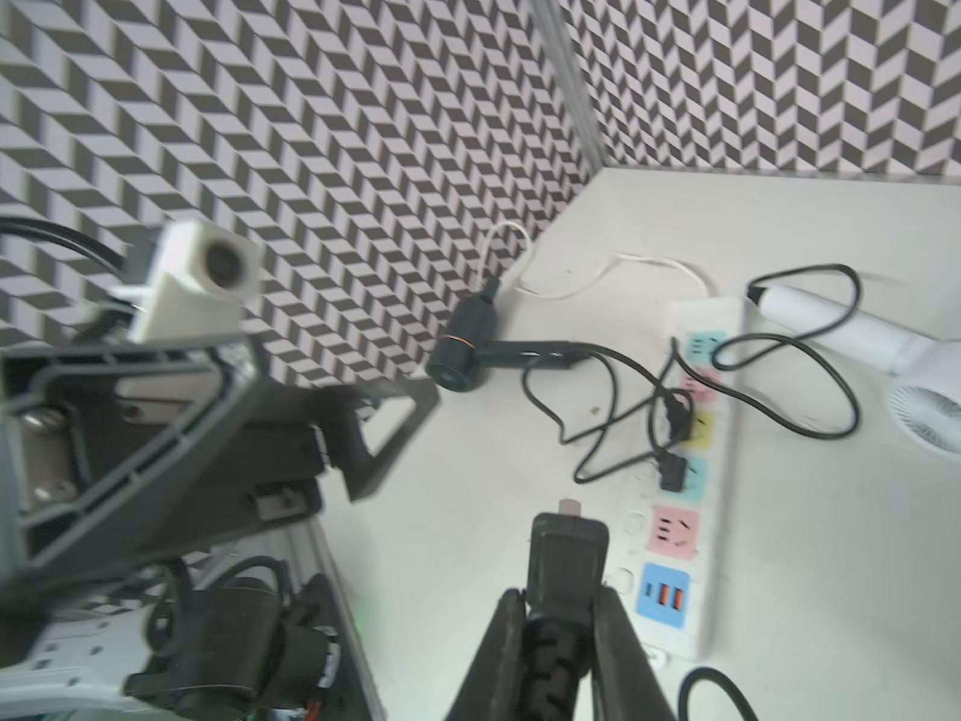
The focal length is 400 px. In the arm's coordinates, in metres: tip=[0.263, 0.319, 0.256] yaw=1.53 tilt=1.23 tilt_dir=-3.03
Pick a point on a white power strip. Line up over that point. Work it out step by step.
White power strip: at (667, 532)
Spot straight below the gripper: (545, 605)
Offset right in the picture ≈ 0.014 m
Offset up in the picture ≈ 0.094 m
Picture right, in the arm's axes = (cos(yaw), sin(yaw)) = (cos(1.53), sin(1.53)) = (0.041, 0.999)
Picture up, in the arm's axes = (-sin(yaw), cos(yaw)) = (-0.999, 0.041)
Move = offset right × picture right + offset up × picture up = 0.014 × (0.041, 0.999) + 0.094 × (-0.999, 0.041) = (-0.093, 0.018) m
New position = tip + move = (0.263, 0.319) + (-0.093, 0.018) = (0.170, 0.337) m
Length of the move = √((-0.093)² + 0.018²) = 0.095 m
Already lined up (within 0.02 m)? 0.095 ≥ 0.02, so no
